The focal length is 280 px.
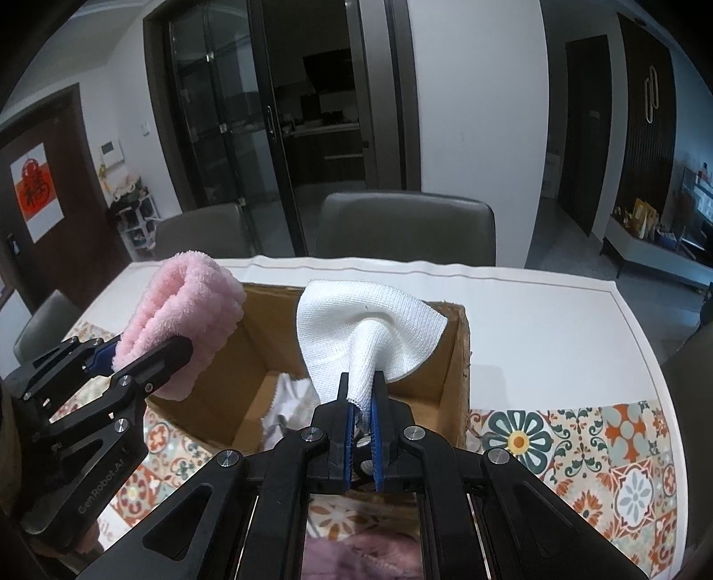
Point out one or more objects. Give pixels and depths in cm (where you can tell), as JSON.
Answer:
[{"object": "pink towel", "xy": [182, 312], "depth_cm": 12.6}, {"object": "white woven cloth", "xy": [366, 330], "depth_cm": 12.7}, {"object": "pinkish fabric", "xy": [356, 557]}, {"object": "box", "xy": [454, 370]}]

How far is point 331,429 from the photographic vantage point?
0.266ft

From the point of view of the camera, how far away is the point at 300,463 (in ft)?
0.21

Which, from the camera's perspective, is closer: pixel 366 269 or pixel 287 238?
pixel 366 269

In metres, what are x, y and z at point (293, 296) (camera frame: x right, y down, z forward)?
(-0.059, -0.010, 0.238)

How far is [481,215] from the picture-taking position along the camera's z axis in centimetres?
45.9

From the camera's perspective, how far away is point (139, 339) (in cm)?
12.0

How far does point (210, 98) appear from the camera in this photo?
1.07 meters

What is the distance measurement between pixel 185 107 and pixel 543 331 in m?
2.01

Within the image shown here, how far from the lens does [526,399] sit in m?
0.28

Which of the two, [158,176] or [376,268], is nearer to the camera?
[376,268]

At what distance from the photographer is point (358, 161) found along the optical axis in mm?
2848

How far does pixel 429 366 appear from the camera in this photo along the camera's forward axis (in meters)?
0.25

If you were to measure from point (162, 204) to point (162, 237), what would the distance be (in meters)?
1.29

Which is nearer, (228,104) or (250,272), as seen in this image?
(250,272)

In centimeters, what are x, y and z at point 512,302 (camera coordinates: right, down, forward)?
(24.9, -0.8, 40.3)

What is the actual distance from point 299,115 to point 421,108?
9.026ft

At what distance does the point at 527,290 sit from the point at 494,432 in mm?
277
